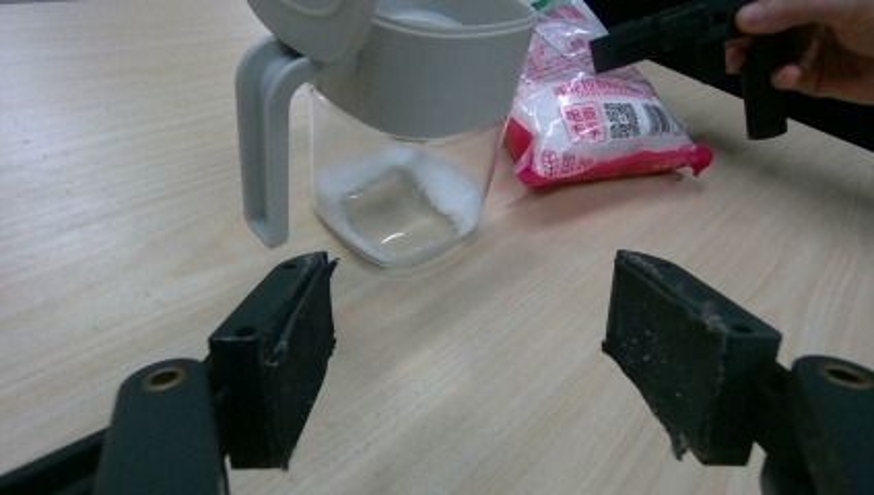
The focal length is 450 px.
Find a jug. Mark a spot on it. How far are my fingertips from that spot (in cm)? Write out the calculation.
Where the fingertips would meet: at (475, 277), depth: about 11.4 cm
Jug: at (405, 64), depth: about 13.9 cm
Forward = object depth - fingertip depth = 13.9 - 11.4 = 2.5 cm
Right of the fingertips: about -2.0 cm
Down from the fingertips: about -6.4 cm
Total distance = sqrt(forward^2 + right^2 + down^2) = sqrt(2.5^2 + (-2.0)^2 + (-6.4)^2) = 7.2 cm
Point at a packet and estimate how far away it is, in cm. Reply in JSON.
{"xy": [592, 128], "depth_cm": 24.9}
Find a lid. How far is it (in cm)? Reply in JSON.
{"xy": [322, 25], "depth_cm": 12.2}
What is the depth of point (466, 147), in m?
0.169
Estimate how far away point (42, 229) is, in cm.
18.7
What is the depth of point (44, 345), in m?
0.150
